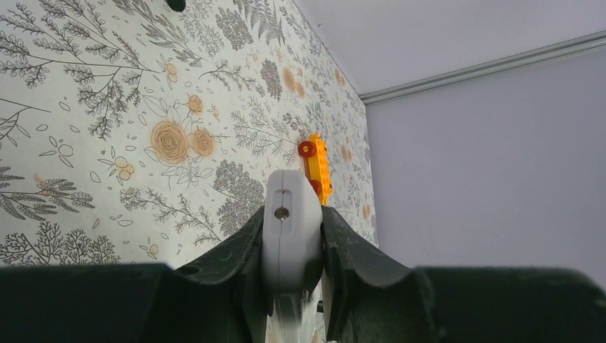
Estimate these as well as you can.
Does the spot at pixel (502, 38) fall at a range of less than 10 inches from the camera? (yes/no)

No

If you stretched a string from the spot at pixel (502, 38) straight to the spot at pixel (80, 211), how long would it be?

Approximately 36.6 inches

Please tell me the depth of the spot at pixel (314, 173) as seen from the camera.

Approximately 19.9 inches

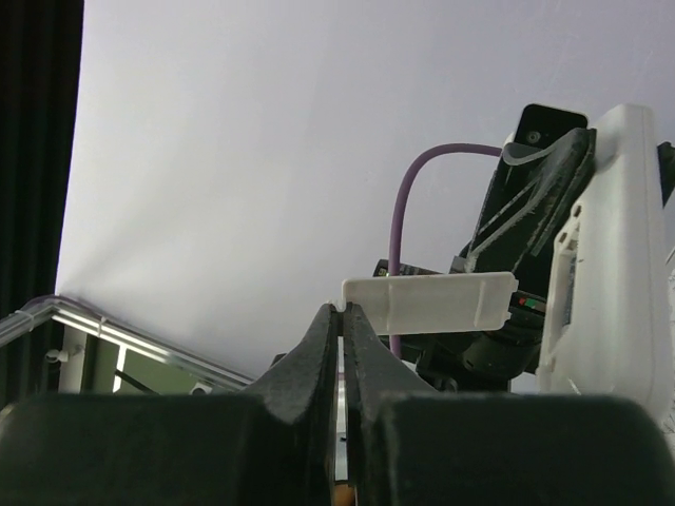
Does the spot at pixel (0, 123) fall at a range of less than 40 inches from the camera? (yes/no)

No

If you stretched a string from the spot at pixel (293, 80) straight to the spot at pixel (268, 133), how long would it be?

Approximately 3.5 inches

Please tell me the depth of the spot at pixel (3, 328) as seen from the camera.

Approximately 31.2 inches

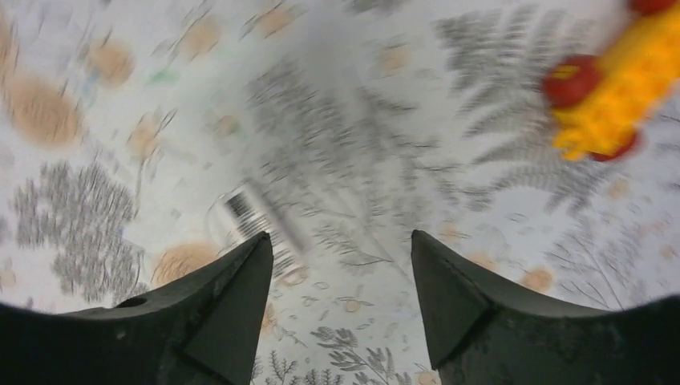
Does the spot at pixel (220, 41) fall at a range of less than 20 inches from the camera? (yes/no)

Yes

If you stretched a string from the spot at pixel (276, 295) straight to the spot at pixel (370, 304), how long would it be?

Approximately 2.4 inches

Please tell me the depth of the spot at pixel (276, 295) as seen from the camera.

Approximately 8.3 inches

